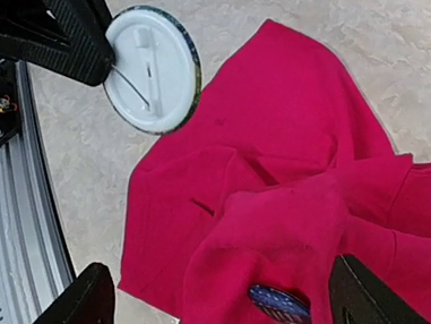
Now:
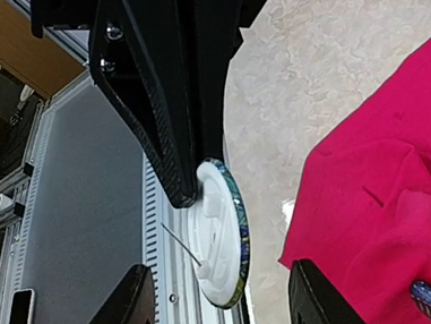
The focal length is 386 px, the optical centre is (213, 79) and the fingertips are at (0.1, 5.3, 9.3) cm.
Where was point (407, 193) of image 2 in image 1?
[232, 195]
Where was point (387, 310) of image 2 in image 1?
[230, 322]
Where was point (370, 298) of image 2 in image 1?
[209, 311]
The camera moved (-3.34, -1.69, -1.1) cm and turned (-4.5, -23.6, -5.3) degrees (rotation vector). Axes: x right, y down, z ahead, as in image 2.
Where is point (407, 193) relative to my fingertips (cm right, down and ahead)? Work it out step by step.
Match in image 1: (232, 195)
Lens distortion: too large to triangulate
Depth by eye ~ 26.1 cm
Right of the camera ~ 14.9 cm
Down from the camera ~ 8.7 cm
From the fingertips = (right, down, depth) - fingertips = (14.9, 8.7, 26.1) - (0.1, 5.3, 9.3) = (14.8, 3.4, 16.8) cm
Between the fingers? no
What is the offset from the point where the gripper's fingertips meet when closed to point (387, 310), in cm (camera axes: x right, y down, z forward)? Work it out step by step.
Match in image 1: (230, 322)
Lens distortion: too large to triangulate
Depth by eye ~ 19.9 cm
Right of the camera ~ 11.2 cm
Down from the camera ~ 14.8 cm
From the fingertips = (right, down, depth) - fingertips = (11.2, 14.8, 19.9) - (0.1, 5.3, 9.3) = (11.1, 9.5, 10.6) cm
Between the fingers? no
